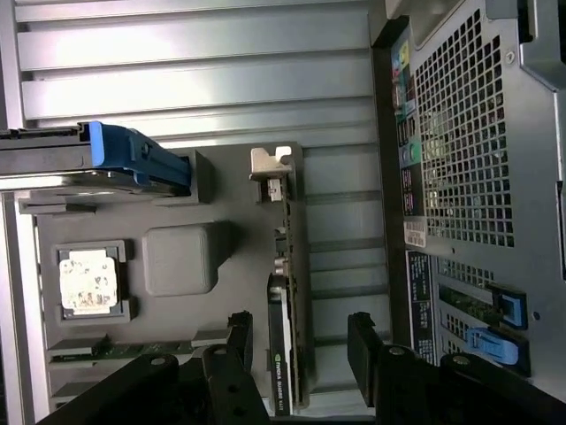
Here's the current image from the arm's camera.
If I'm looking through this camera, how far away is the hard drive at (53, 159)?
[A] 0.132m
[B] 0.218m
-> A
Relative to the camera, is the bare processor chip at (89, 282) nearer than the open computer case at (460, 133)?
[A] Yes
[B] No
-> B
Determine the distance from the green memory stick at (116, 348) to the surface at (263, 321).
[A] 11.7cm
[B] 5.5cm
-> A
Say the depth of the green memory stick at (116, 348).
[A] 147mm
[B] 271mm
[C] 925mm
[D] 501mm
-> B
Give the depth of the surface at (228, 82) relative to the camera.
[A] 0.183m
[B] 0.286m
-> B
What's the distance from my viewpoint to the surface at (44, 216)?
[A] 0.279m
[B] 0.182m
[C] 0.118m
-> A
